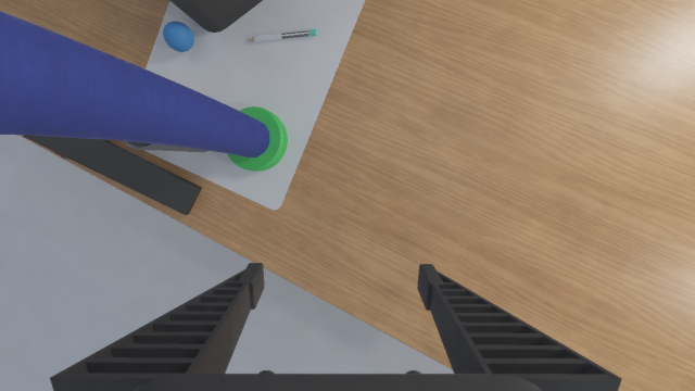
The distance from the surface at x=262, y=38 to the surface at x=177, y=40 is 11.7 cm.
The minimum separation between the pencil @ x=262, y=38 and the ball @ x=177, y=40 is 7.8 cm.
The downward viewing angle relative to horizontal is 81 deg.
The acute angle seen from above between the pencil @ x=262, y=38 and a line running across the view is 1 deg.
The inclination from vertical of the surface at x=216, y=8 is 0 deg.
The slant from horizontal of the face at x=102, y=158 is 15 deg.
